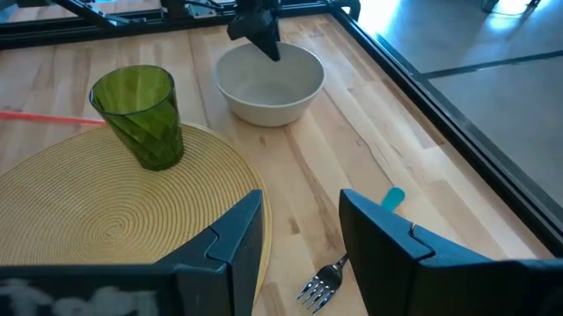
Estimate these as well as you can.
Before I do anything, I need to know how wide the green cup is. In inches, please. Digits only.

3.2

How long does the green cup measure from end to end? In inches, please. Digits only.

5.0

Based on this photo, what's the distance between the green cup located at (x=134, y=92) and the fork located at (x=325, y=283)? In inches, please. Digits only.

12.6

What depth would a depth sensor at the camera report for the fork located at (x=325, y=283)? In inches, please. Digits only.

11.8

